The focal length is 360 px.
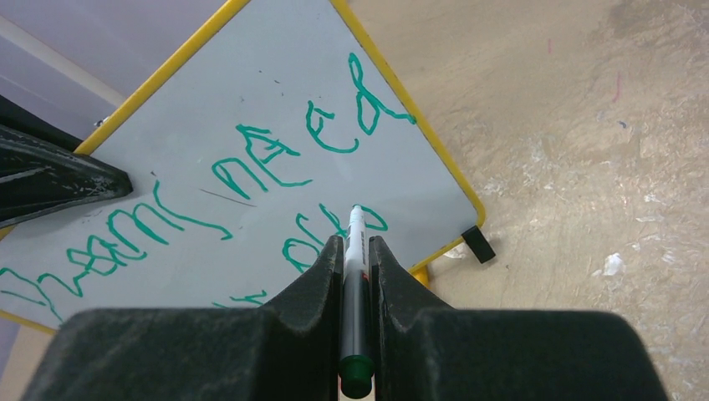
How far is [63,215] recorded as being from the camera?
0.661 feet

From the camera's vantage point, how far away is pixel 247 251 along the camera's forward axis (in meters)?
0.244

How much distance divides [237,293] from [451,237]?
0.536 ft

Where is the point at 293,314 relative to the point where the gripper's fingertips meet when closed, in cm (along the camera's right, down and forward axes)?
(-1.4, -0.1, -6.5)

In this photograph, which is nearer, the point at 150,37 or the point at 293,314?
the point at 293,314

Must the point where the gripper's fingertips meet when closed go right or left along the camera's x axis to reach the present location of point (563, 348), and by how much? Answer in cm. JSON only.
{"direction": "right", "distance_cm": 2.0}

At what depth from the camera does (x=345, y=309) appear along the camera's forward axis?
0.338 feet

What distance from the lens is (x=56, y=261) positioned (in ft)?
0.709

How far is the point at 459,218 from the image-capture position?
26.1 cm

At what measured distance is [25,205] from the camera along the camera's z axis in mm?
183

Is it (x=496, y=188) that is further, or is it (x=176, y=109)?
(x=496, y=188)

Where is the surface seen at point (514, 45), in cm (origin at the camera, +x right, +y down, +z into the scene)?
(14.5, -15.2, 34.1)

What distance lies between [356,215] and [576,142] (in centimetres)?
19.2

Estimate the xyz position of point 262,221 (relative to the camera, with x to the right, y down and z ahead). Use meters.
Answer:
(-0.064, 0.010, 0.233)

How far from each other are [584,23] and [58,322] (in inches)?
18.59

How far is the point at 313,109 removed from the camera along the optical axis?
0.196m

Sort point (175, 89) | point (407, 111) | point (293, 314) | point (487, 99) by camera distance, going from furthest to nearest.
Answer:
point (487, 99) > point (407, 111) > point (175, 89) > point (293, 314)

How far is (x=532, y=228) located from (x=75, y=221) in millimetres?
299

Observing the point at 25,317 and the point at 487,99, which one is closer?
the point at 25,317

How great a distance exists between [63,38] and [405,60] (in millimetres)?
659

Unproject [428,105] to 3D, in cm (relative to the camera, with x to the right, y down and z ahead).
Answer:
(6.7, -10.0, 36.3)

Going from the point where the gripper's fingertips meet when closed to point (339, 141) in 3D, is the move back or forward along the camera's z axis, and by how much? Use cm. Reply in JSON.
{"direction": "forward", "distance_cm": 6.1}

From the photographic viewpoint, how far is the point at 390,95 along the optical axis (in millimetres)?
198

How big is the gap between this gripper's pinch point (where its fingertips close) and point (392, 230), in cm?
11.2

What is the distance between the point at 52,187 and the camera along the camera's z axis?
18.2cm

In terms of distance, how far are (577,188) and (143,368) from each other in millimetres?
296

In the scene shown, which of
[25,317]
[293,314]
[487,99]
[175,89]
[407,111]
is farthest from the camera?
[487,99]
